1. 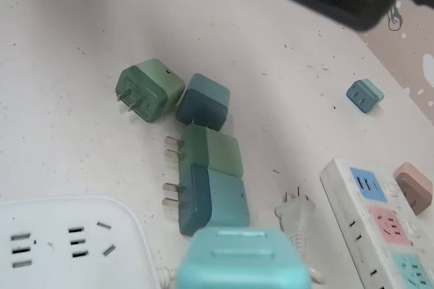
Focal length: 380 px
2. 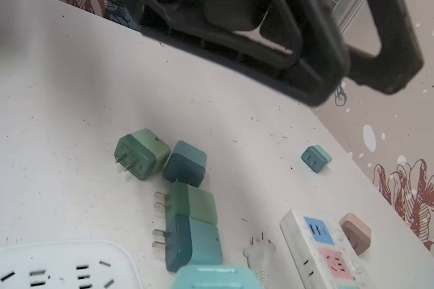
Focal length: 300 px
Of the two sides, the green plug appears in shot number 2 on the left.
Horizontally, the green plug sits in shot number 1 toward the left.
